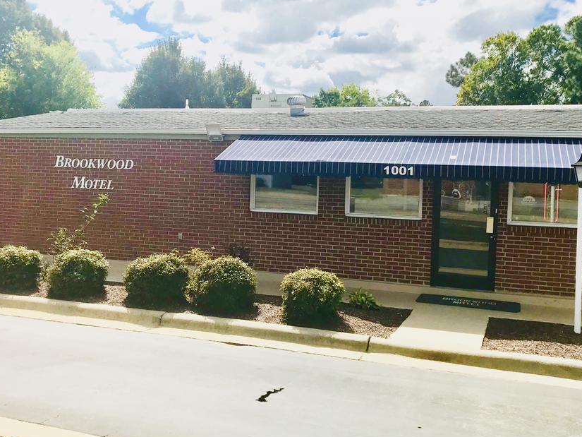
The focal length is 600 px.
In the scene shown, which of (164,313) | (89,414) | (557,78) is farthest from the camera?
(557,78)

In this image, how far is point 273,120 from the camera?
1376 centimetres

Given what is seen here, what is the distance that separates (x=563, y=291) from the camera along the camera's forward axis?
10.4m

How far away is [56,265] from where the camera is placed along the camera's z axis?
1011 centimetres

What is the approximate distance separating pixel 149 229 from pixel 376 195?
4.98m

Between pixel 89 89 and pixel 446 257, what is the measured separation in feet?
145

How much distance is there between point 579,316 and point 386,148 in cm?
428

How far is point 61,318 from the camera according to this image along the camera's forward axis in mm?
9342

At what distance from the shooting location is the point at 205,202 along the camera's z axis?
1251 centimetres

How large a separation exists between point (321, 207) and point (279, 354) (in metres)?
4.51

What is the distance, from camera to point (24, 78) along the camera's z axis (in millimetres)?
45087

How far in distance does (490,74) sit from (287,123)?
4049 centimetres

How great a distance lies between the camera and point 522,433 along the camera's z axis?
5.36 meters

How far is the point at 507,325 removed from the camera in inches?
352

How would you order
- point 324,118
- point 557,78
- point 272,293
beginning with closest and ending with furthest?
point 272,293
point 324,118
point 557,78

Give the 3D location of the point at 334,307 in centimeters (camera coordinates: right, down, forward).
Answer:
(63, 128, 861)

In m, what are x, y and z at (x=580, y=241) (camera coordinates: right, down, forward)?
(4.19, 0.33, 8.58)

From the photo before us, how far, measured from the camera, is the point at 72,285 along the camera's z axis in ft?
32.6

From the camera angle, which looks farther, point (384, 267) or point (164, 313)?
point (384, 267)

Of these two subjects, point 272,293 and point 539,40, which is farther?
point 539,40

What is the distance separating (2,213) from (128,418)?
1042cm

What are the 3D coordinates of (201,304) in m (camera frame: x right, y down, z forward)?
(-1.39, 1.33, 9.30)

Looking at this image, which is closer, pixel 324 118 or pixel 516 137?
pixel 516 137
